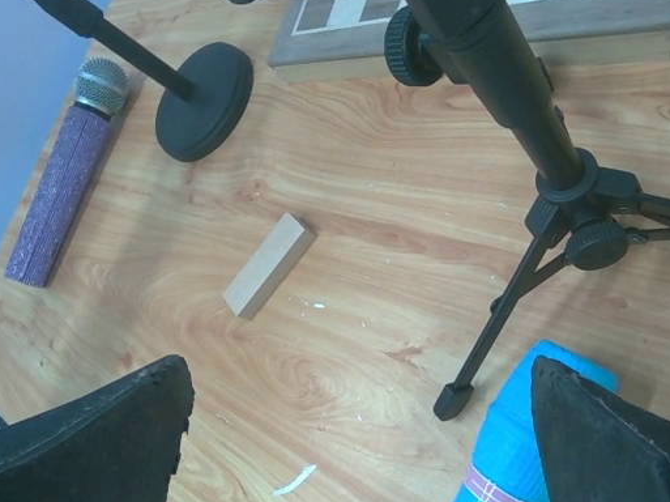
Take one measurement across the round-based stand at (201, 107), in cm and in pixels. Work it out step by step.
True size ≈ 10.7 cm
Edge pixels: (170, 156), (238, 49)
Size in the image = √((238 − 170)² + (156 − 49)²) = 127 px
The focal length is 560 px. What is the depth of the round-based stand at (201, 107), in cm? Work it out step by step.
Distance = focal length × true size ÷ size in the image = 560 × 10.7 ÷ 127 = 47.2 cm
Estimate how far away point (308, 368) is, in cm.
34.5
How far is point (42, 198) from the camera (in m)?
0.550
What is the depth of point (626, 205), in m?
0.206
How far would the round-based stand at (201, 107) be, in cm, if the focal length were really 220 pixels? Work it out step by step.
Distance = focal length × true size ÷ size in the image = 220 × 10.7 ÷ 127 = 18.5 cm
